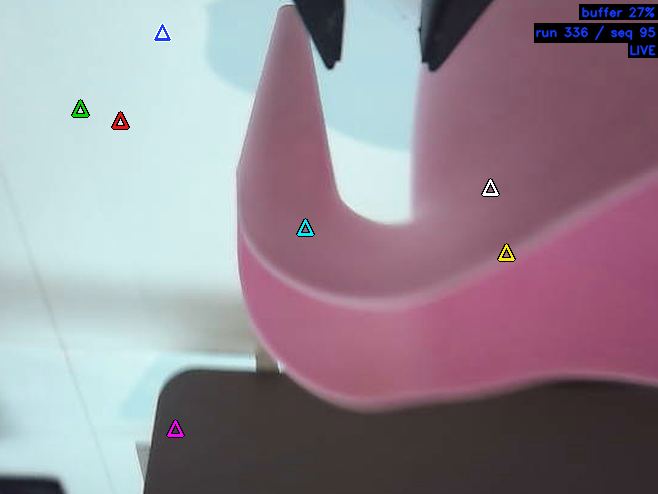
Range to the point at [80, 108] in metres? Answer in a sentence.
In this image, the depth of the point at [80, 108] is roughly 0.336 m.
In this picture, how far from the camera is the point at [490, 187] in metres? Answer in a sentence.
The point at [490, 187] appears at a camera distance of 0.135 m.
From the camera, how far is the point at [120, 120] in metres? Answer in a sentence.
From where the picture was taken, the point at [120, 120] is about 0.344 m away.
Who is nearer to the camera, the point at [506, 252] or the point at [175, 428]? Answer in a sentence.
Between the point at [506, 252] and the point at [175, 428], the one that comes first in depth is the point at [506, 252].
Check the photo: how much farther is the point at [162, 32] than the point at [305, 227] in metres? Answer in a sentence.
The front-to-back separation from the point at [305, 227] back to the point at [162, 32] is 0.155 m.
